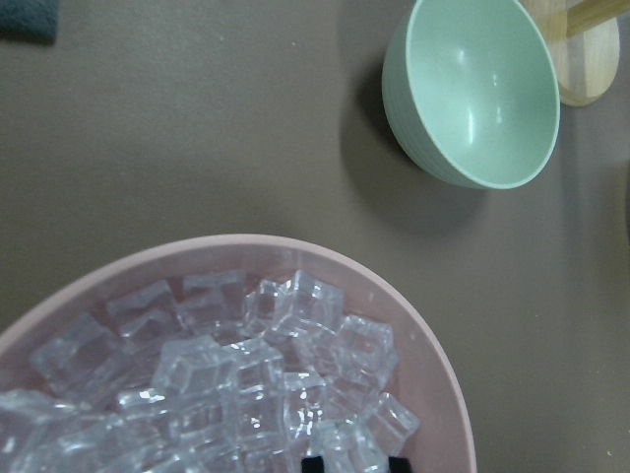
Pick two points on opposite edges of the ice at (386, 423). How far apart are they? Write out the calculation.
Physical size ≈ 2.1 cm
Endpoints: (371, 409), (406, 440)
Apparent size = √((406 - 371)² + (440 - 409)²) = 47 px
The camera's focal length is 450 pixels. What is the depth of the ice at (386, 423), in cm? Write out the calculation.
Depth = focal length × physical size / apparent size = 450 × 2.1 / 47 = 20.1 cm
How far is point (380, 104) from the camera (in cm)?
31.1
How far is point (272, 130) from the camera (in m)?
0.271
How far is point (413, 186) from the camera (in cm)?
31.9
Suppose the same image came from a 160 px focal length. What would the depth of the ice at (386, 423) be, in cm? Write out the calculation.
Depth = focal length × physical size / apparent size = 160 × 2.1 / 47 = 7.1 cm
